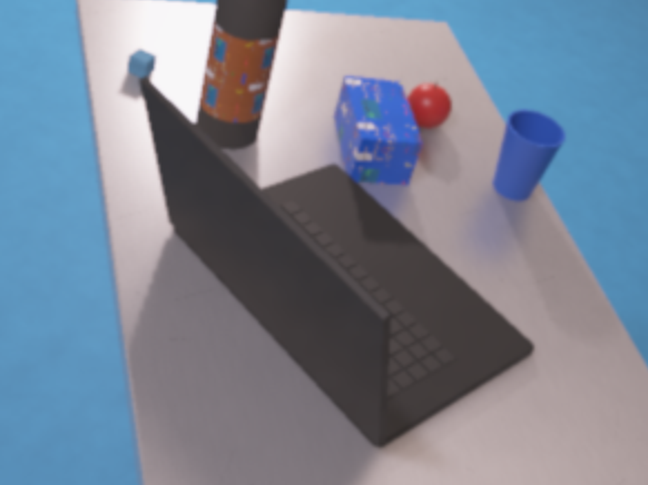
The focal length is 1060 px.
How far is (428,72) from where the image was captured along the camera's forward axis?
147.1 cm

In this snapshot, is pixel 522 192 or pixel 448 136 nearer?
pixel 522 192

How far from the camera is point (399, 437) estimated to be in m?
0.984

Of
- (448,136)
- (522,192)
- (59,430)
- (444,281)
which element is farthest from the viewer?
(59,430)

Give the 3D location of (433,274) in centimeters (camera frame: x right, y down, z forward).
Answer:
(11.7, 3.5, 114.2)

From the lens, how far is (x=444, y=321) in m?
1.092

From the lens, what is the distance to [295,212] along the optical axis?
117.0cm

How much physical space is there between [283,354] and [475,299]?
0.223 metres

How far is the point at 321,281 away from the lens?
33.87 inches

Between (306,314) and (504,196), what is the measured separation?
444 mm

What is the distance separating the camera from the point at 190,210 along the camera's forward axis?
1.043m

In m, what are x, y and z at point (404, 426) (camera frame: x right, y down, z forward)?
(0.074, 0.167, 0.982)

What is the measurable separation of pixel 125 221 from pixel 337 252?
0.219 meters

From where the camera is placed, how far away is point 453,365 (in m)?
1.049

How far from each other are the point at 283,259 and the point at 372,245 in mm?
267

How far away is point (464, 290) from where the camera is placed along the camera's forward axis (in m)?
1.133

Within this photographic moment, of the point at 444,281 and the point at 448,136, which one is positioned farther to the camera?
the point at 448,136
